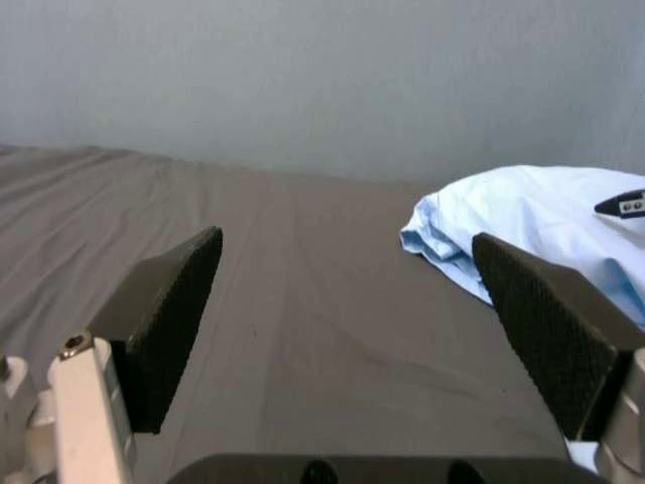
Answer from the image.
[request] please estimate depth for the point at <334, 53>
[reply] Approximately 656 millimeters.
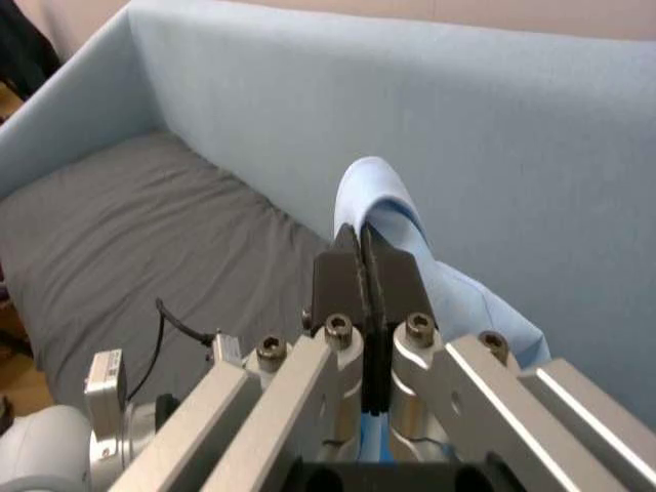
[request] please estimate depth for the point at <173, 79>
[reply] Approximately 1188 millimeters.
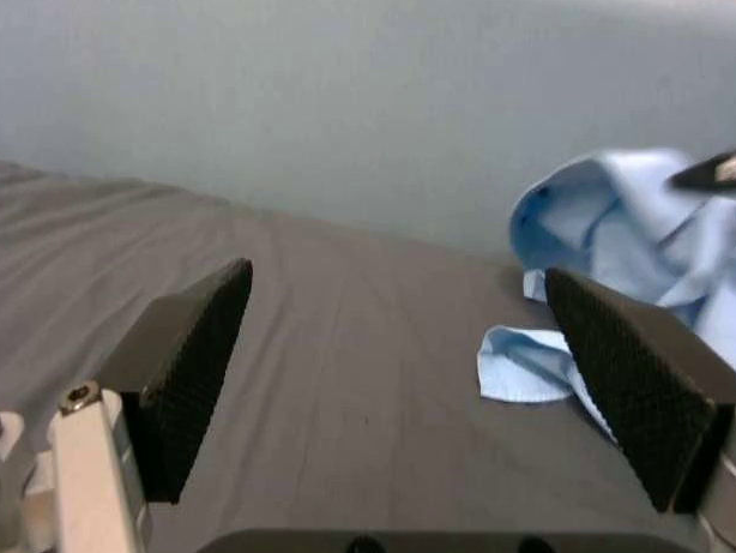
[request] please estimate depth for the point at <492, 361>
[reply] Approximately 381 millimeters.
